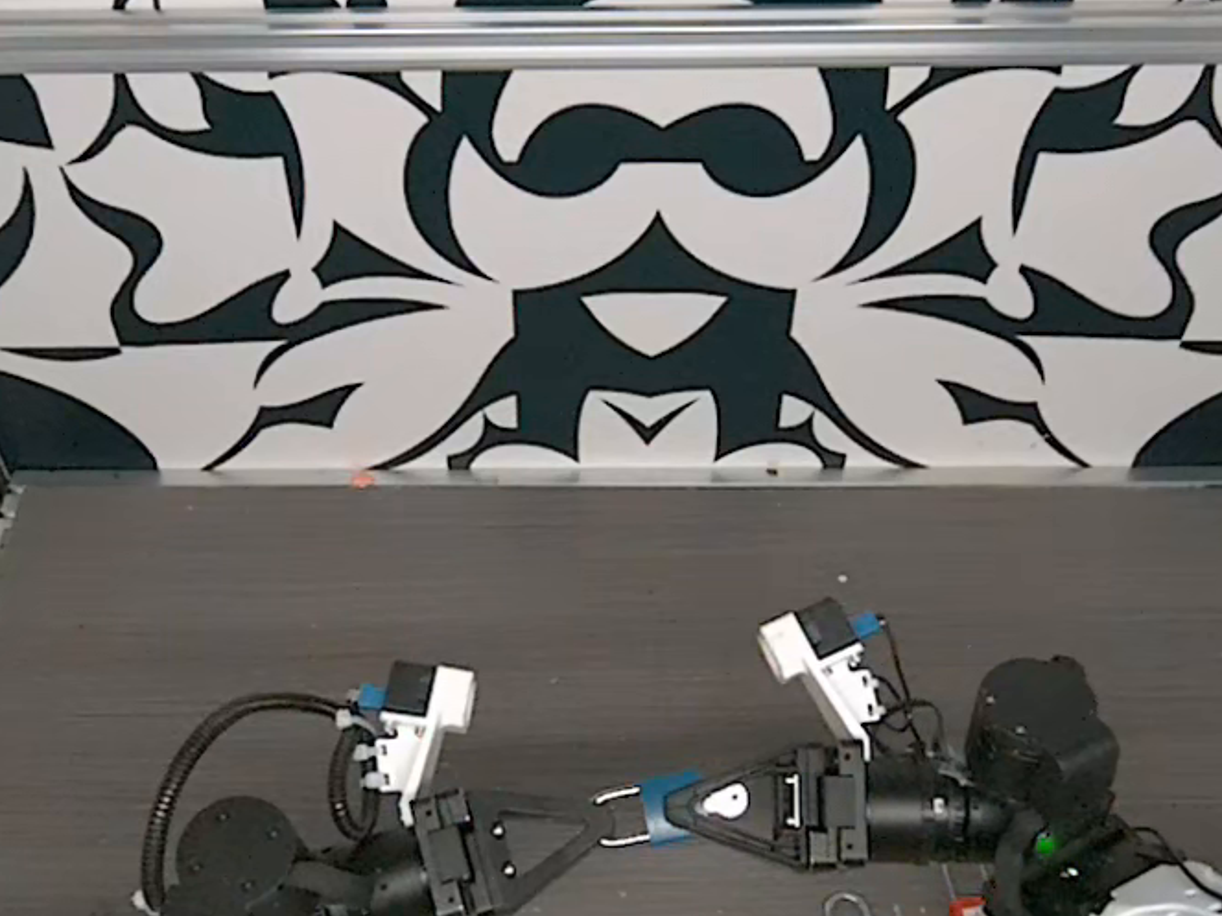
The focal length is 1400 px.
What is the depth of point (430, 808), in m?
0.709
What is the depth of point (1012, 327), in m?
1.183
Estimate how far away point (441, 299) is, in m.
1.143
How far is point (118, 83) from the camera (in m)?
0.992
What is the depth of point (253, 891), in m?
0.647
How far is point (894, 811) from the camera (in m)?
0.726
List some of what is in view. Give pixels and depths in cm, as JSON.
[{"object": "aluminium frame horizontal bar", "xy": [692, 39], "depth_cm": 95.7}]
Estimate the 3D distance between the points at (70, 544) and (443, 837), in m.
0.688
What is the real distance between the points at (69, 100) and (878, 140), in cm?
59.2
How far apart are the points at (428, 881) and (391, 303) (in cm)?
59.6
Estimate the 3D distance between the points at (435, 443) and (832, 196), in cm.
41.1
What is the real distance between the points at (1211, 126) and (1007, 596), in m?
0.392
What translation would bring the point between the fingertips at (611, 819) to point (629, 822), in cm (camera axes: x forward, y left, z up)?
-0.2, -1.0, -0.2
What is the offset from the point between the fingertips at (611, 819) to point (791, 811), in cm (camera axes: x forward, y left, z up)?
-2.0, -9.5, 0.7
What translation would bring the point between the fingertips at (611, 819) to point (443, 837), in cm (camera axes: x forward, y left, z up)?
-5.2, 8.6, -0.2
